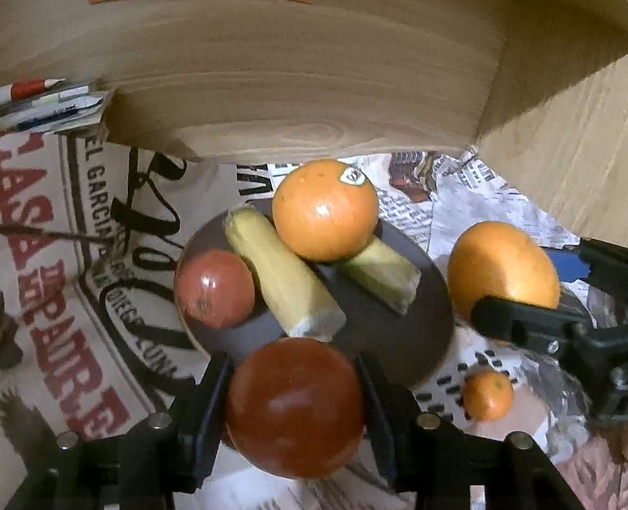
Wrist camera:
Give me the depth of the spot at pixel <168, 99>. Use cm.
roughly 25.4 centimetres
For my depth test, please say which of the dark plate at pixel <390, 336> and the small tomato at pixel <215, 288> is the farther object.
the dark plate
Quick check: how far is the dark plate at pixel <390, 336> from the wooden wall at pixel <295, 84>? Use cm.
roughly 25.8 centimetres
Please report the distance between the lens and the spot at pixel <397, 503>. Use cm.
roughly 12.5 centimetres
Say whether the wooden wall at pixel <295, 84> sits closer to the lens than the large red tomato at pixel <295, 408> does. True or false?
false
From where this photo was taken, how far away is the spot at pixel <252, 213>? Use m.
roughly 0.226 metres
